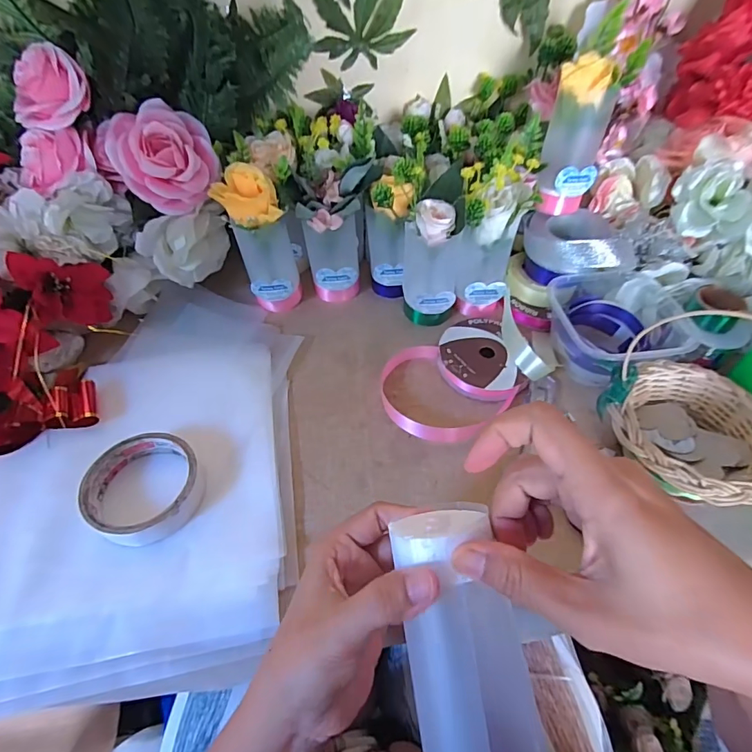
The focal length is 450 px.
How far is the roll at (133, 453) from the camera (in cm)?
35.9
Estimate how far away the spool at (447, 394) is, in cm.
44.3
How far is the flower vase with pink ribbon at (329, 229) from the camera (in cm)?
48.5
